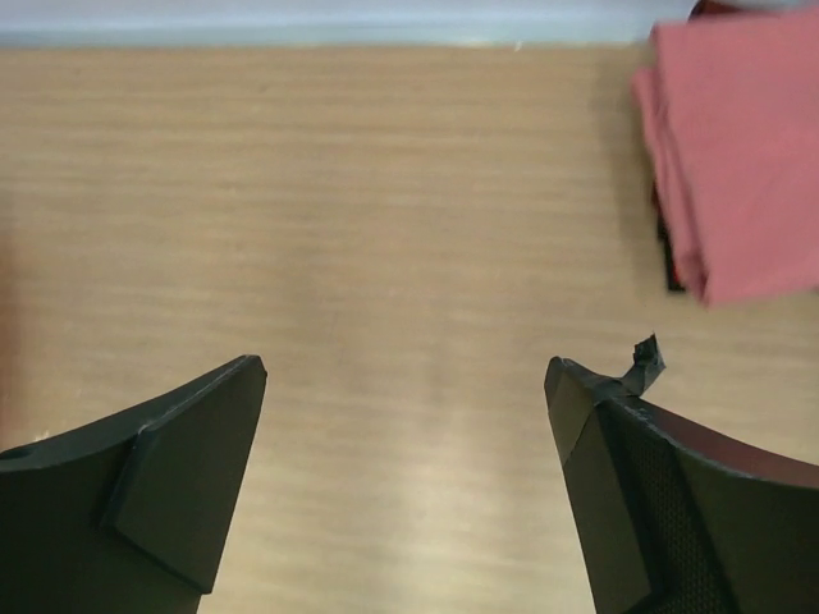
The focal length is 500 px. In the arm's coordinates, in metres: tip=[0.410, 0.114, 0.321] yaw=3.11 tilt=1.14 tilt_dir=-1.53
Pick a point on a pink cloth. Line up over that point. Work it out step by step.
Pink cloth: at (730, 95)
Spot straight below the gripper: (455, 414)
Offset right in the picture: about 0.207 m
Offset up in the picture: about 0.222 m
Picture right, in the arm's axes = (cos(yaw), sin(yaw)) = (cos(3.11), sin(3.11)) = (-1.000, 0.032)
Picture up, in the arm's axes = (-sin(yaw), cos(yaw)) = (-0.032, -1.000)
Move = offset right * picture right + offset up * picture up = 0.207 * (-1.000, 0.032) + 0.222 * (-0.032, -1.000) = (-0.214, -0.215) m
Target = tip + move = (0.410, 0.114) + (-0.214, -0.215) = (0.196, -0.101) m
Length of the move = sqrt((-0.214)^2 + (-0.215)^2) = 0.303 m
Lined up before the move (within 0.02 m)? 0.303 >= 0.02, so no
